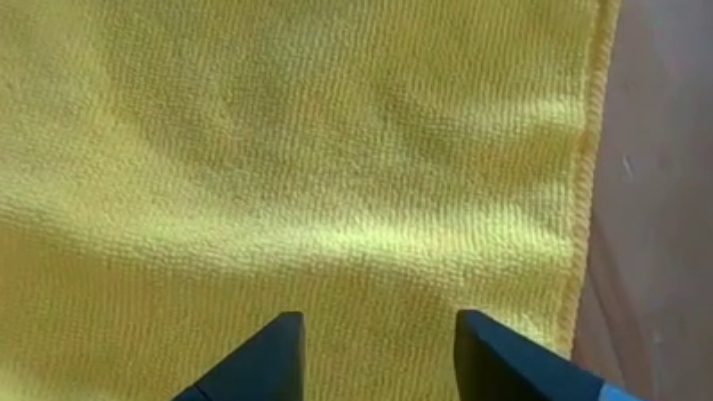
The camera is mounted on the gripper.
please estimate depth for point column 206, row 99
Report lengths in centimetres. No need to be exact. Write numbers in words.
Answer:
seventeen centimetres
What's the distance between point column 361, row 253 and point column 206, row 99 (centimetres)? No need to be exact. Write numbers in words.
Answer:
six centimetres
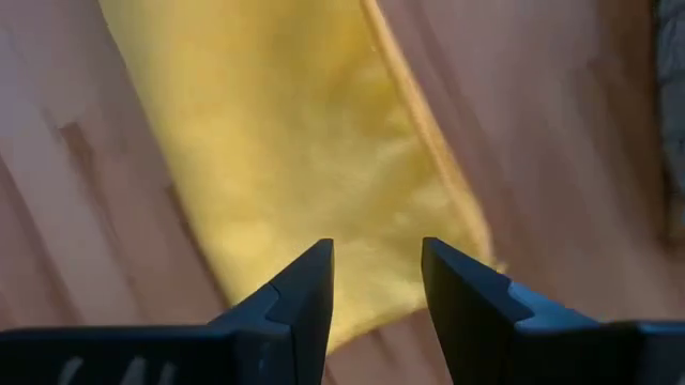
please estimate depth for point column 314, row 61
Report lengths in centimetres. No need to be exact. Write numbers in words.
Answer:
twenty centimetres
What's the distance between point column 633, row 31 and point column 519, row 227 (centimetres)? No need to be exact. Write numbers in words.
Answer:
twelve centimetres
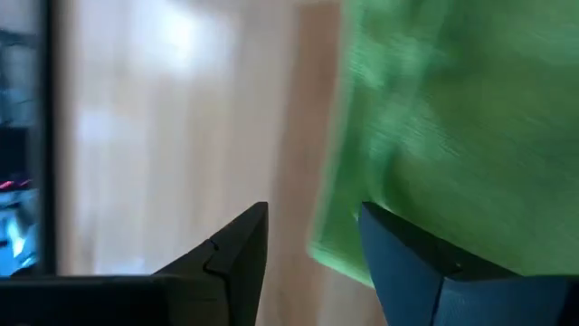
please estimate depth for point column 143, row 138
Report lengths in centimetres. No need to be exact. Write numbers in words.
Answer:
twenty-five centimetres
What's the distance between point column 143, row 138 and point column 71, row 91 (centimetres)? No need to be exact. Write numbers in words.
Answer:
sixteen centimetres
